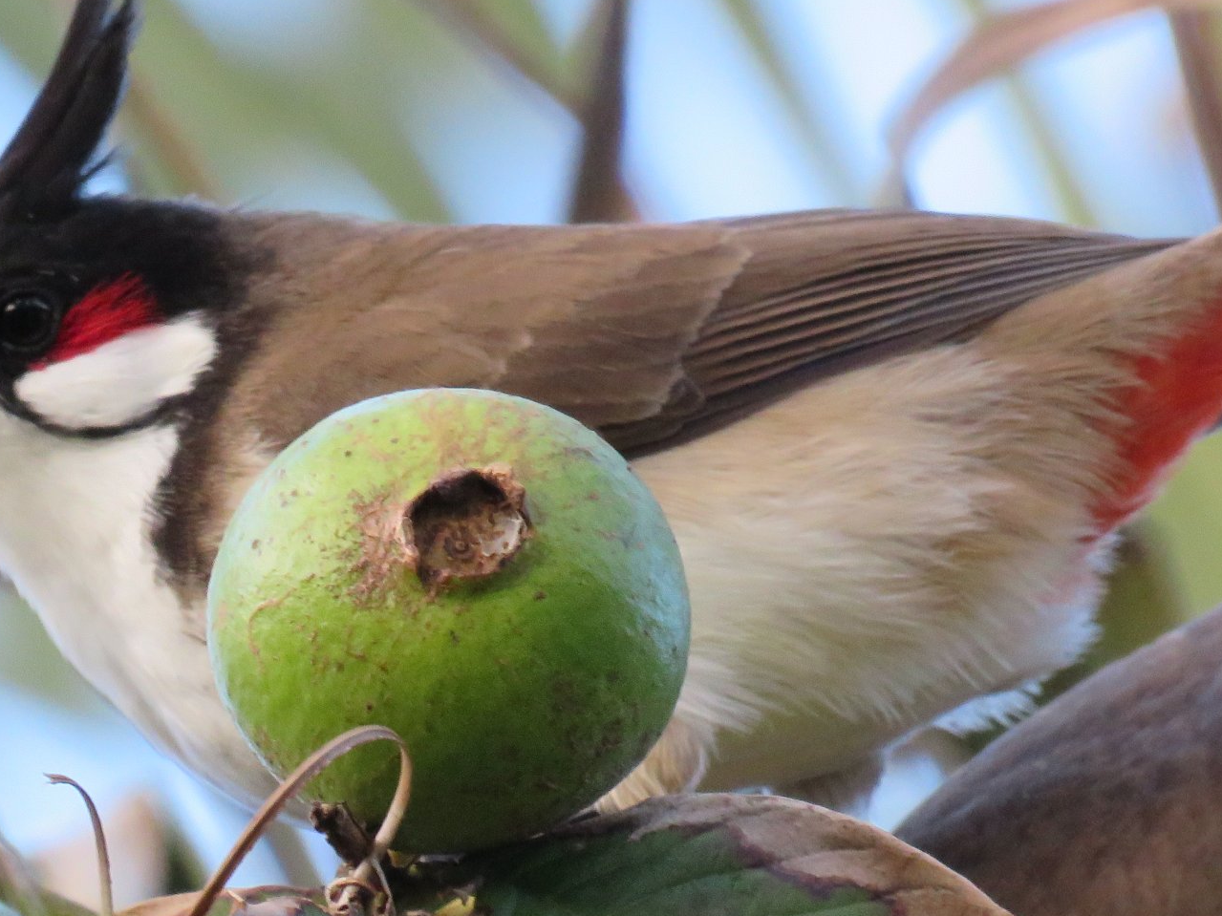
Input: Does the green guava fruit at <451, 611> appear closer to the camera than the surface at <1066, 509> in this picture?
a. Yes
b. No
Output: a. Yes
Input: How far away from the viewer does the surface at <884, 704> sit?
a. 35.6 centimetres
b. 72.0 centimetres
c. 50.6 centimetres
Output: c. 50.6 centimetres
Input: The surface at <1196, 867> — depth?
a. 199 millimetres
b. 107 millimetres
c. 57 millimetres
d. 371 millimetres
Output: d. 371 millimetres
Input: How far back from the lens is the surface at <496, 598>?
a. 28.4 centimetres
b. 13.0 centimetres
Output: a. 28.4 centimetres
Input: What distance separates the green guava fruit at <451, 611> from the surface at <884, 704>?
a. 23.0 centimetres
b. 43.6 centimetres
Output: a. 23.0 centimetres
